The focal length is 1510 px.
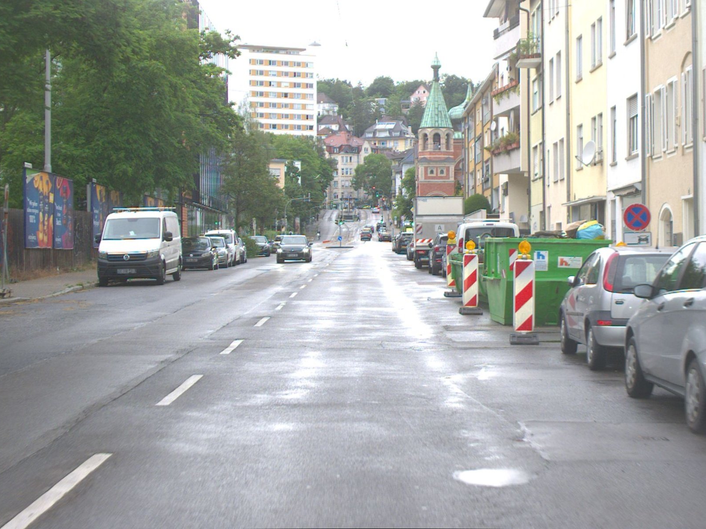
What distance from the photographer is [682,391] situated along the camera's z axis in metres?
12.9

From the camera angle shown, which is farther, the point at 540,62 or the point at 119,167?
the point at 540,62

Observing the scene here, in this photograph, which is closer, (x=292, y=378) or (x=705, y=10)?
(x=292, y=378)

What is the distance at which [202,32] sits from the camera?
6317cm

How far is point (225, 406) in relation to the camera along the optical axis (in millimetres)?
13354

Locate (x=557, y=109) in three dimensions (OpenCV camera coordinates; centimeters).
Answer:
(820, -615, 6041)

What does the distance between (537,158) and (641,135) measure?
27.2 metres

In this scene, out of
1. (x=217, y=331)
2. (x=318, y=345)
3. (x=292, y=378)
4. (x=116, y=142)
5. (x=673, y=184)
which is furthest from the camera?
(x=116, y=142)

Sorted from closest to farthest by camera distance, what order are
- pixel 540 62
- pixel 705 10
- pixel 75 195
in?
pixel 705 10 < pixel 75 195 < pixel 540 62

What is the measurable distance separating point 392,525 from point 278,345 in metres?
11.7

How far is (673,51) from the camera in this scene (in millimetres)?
38976

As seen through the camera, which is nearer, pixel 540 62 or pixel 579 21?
pixel 579 21

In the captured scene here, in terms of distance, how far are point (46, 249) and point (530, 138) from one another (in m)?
29.3

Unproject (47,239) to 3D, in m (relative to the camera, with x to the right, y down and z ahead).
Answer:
(-10.09, -0.82, 49.99)

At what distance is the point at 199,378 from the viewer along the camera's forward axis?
1551 centimetres

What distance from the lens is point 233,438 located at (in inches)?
446

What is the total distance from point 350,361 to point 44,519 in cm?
981

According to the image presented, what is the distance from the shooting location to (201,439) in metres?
11.3

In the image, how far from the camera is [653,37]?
41.6 m

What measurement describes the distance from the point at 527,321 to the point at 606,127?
2971 centimetres

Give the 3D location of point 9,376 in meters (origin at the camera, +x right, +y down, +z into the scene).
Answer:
(-3.64, 1.18, 16.07)

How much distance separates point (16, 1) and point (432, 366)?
1488 centimetres

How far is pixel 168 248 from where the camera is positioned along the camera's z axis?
4631 cm
